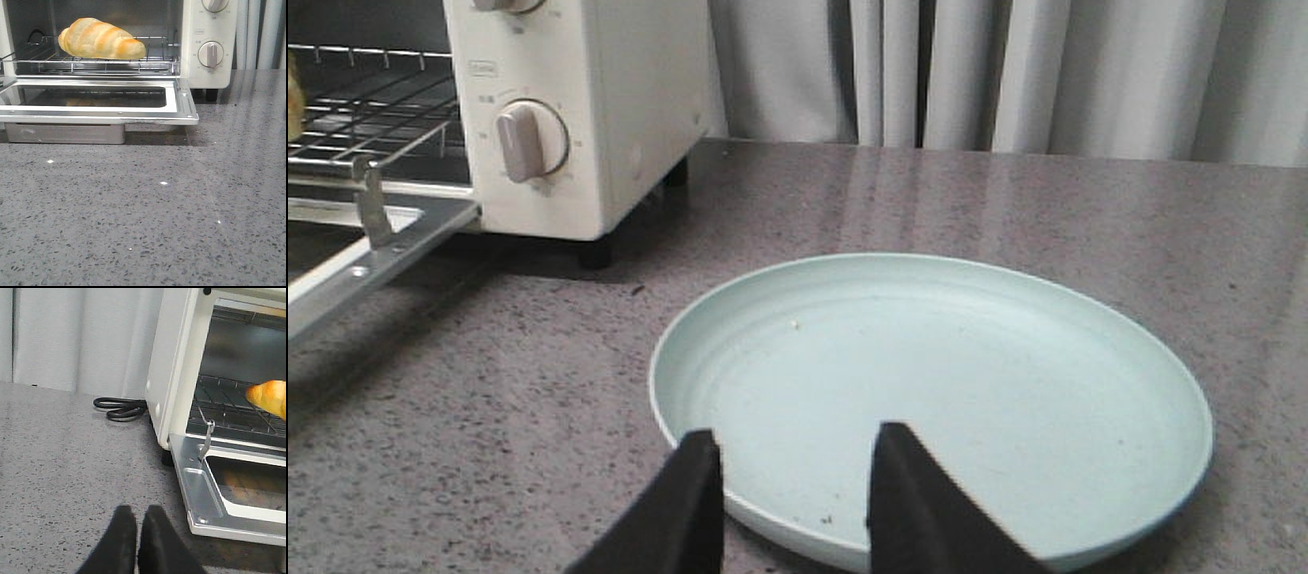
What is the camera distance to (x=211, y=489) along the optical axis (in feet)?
1.037

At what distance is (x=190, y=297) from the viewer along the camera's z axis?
36.2 cm

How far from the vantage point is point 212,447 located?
1.306ft

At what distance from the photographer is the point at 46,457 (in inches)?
15.98

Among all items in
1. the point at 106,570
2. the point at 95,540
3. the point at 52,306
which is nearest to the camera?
the point at 106,570

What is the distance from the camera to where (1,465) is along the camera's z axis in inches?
14.68

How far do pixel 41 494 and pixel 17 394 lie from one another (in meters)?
0.303

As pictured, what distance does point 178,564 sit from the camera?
0.266ft

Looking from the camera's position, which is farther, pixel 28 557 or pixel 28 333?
pixel 28 333

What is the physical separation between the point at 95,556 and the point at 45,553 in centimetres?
19.9

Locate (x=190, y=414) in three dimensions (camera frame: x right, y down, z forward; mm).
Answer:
(53, -18, 429)

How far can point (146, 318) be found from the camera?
2.072ft

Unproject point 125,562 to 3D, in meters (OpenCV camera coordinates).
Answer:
(-0.004, 0.027, 0.081)

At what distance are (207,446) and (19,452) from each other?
0.194 m

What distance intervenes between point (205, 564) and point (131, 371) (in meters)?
0.431

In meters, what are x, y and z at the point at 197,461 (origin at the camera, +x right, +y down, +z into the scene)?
(0.051, 0.029, 0.359)

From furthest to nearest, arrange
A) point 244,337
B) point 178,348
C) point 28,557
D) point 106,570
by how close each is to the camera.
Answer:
point 244,337 → point 178,348 → point 28,557 → point 106,570

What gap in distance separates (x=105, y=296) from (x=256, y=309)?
322 mm

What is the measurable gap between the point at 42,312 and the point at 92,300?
0.268ft

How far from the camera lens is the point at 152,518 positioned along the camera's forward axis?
0.101 metres

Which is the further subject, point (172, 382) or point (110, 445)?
point (110, 445)

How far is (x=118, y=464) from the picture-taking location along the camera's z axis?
0.421m

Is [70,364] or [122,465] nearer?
[122,465]
